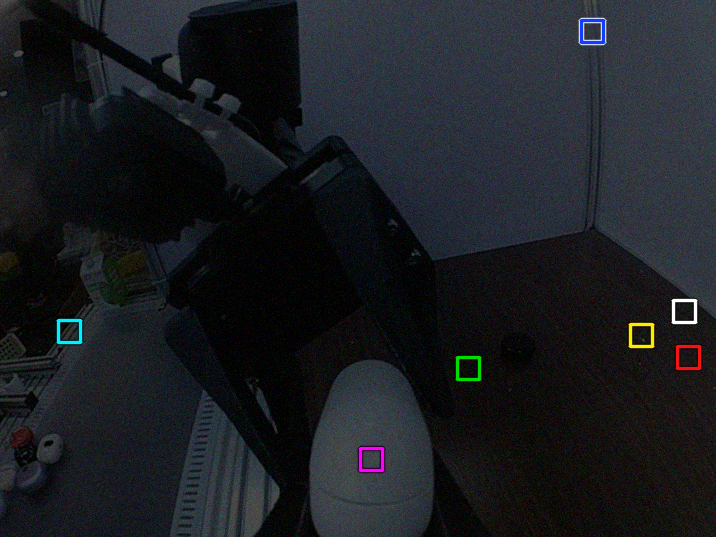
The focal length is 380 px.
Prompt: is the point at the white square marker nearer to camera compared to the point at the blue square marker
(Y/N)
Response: Y.

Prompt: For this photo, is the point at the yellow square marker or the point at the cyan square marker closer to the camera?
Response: point at the yellow square marker

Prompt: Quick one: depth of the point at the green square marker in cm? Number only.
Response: 48.8

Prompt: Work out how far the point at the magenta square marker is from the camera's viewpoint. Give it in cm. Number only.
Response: 6.0

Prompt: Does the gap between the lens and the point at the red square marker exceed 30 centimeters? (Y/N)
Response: Y.

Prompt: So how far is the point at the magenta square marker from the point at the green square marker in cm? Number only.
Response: 46.3

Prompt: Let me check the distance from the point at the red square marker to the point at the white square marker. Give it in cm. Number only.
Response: 12.4

